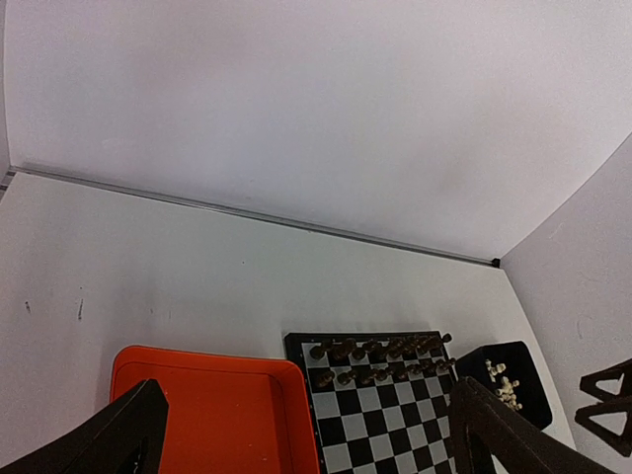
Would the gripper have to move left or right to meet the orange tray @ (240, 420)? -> left
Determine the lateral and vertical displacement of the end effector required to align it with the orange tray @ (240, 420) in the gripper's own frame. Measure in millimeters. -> left 69 mm; down 223 mm
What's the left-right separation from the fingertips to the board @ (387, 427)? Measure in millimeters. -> right 101 mm
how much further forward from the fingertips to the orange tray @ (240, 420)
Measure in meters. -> around 0.134 m
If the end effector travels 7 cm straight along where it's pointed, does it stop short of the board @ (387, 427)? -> yep
